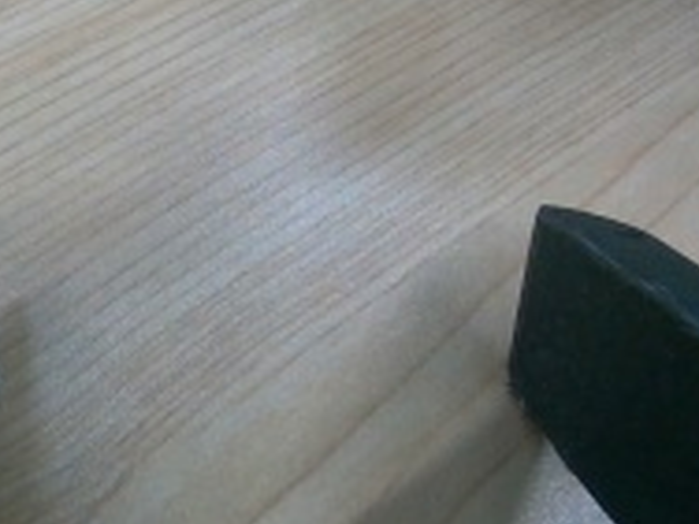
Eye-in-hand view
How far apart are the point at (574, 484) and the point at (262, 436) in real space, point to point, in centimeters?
3.8 centimeters

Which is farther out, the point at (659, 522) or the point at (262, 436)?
the point at (262, 436)

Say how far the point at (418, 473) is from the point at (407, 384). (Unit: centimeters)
1.1 centimeters

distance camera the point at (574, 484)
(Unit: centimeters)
10.6 centimeters

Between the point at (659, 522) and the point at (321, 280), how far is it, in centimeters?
5.2 centimeters

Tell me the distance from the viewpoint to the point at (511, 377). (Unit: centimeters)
11.0 centimeters

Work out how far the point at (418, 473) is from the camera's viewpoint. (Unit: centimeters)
10.2 centimeters

